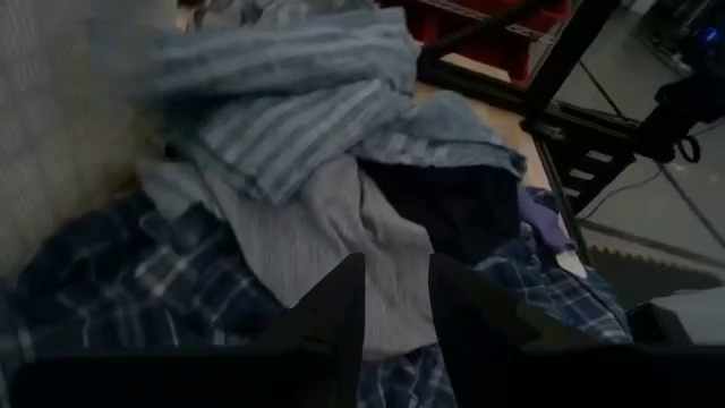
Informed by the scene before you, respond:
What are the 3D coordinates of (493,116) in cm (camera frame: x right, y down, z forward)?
(20.9, -14.8, 59.8)

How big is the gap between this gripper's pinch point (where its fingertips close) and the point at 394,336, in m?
0.123

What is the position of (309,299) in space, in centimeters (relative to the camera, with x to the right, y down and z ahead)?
(-1.1, 1.9, 7.5)

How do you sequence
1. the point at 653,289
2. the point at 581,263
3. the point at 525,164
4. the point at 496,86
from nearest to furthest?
the point at 525,164 < the point at 581,263 < the point at 496,86 < the point at 653,289

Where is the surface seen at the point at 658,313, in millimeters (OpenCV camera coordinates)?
(244, 89, 302)

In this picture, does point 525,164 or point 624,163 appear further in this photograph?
point 624,163

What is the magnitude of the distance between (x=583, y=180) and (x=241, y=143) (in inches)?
26.12

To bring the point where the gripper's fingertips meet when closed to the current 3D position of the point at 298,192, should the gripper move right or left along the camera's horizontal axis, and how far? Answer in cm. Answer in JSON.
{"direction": "left", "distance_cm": 5.0}

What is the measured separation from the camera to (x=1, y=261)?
0.200 metres

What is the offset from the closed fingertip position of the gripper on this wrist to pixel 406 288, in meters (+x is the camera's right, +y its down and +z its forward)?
(0.016, 0.033, 0.124)

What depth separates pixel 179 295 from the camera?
208 mm

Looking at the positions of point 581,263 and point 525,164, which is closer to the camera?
point 525,164

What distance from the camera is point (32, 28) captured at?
173 millimetres

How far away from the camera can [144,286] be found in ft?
0.682

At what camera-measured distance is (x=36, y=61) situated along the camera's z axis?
18.1cm

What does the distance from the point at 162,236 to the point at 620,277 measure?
1.903 m

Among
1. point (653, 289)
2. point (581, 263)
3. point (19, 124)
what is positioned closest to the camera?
point (19, 124)

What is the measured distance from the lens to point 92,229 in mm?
210

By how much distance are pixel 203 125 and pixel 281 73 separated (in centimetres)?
6.0

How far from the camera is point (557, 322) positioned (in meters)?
0.066

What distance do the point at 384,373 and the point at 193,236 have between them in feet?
0.442

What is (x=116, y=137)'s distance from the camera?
0.852ft

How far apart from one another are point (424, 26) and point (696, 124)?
4.656ft

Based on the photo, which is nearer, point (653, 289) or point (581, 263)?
point (581, 263)

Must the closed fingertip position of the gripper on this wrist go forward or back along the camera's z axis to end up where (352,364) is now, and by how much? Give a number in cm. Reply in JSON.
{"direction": "back", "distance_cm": 3.1}

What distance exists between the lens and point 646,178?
233.5 centimetres

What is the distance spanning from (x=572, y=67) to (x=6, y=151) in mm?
653
